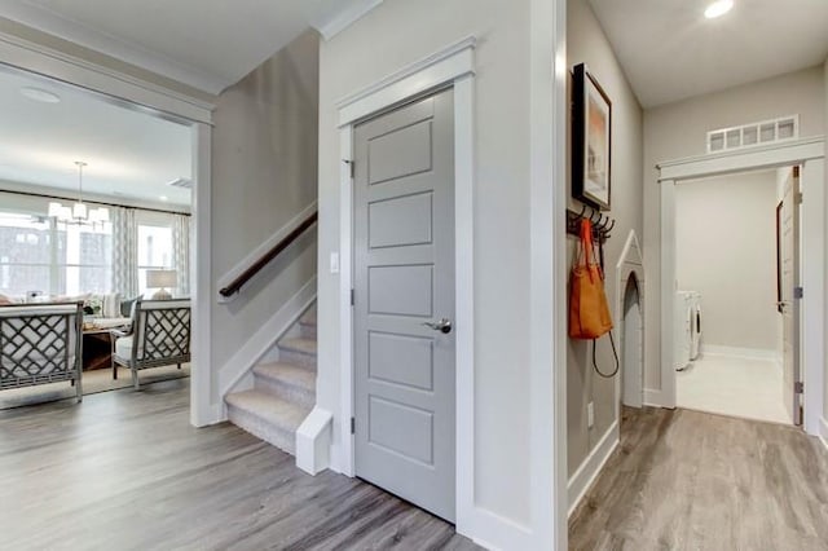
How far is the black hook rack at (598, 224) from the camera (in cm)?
226.2
